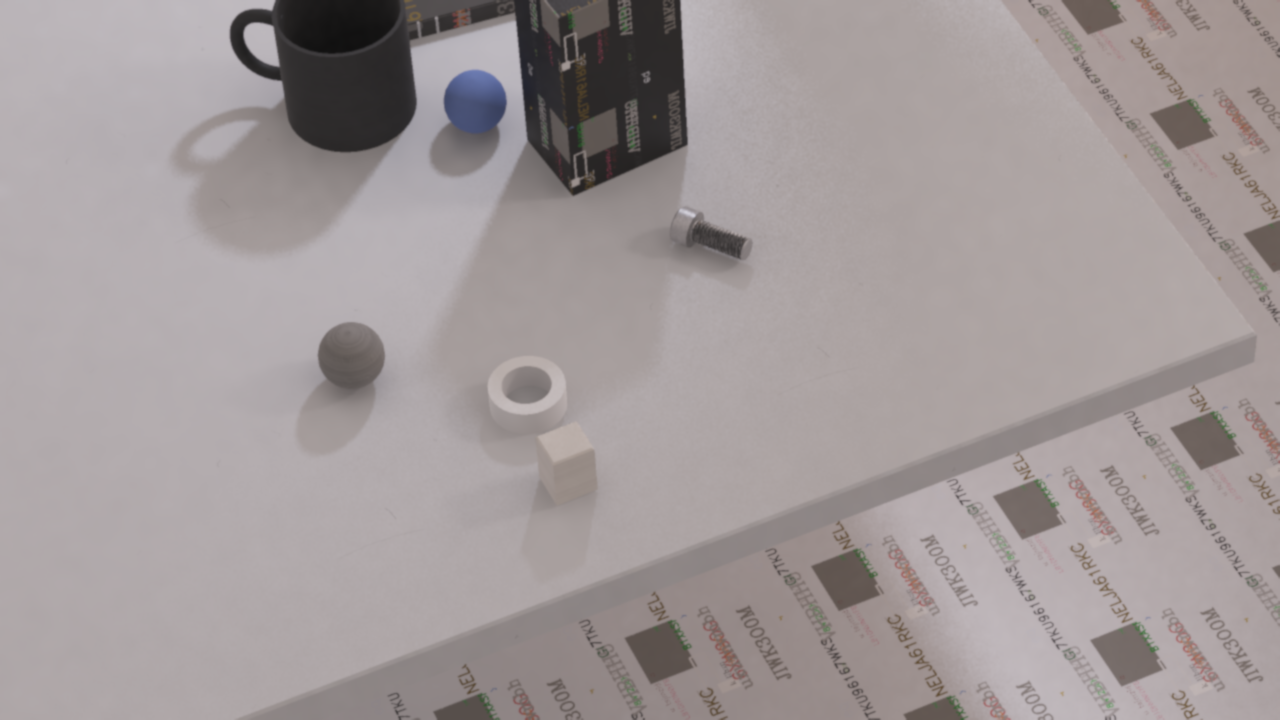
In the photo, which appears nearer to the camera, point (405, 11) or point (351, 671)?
point (351, 671)

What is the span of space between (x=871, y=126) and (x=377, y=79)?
1.092 feet

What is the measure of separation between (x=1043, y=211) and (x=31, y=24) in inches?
28.47

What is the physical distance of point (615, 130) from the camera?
8.412 feet

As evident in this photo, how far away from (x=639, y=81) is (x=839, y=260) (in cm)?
17.5

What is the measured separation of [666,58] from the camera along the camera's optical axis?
2.54 m

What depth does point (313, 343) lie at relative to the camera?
98.79 inches

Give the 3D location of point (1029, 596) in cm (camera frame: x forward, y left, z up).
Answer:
(319.7, -32.0, -19.4)

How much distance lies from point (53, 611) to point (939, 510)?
107.9cm

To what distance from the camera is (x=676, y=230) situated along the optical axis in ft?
8.32

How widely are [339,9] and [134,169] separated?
0.18m

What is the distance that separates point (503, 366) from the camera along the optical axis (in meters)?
2.46

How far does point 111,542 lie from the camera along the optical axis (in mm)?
2406

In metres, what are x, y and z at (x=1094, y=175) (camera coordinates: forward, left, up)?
(2.577, -0.301, 0.122)

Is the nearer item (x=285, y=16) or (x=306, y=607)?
(x=306, y=607)

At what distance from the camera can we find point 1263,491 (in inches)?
128.35

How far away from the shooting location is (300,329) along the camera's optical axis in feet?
8.26

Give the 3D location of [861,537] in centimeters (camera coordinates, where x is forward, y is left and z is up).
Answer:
(324.7, -18.5, -14.8)

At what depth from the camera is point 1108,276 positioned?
2.52 metres

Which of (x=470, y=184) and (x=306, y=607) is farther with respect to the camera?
(x=470, y=184)

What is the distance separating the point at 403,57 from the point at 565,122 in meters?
0.13
